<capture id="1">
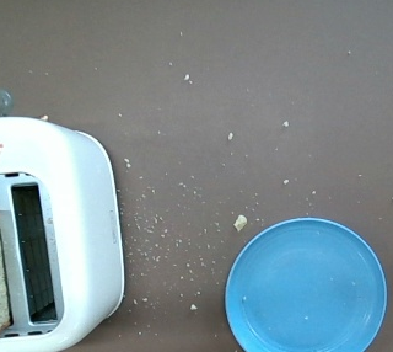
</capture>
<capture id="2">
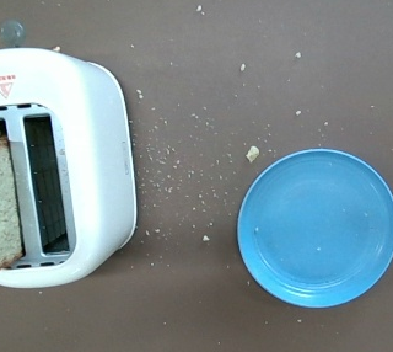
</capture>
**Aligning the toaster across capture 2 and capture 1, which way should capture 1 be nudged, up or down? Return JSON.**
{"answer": "up"}

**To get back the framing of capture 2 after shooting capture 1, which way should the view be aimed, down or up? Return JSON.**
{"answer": "down"}

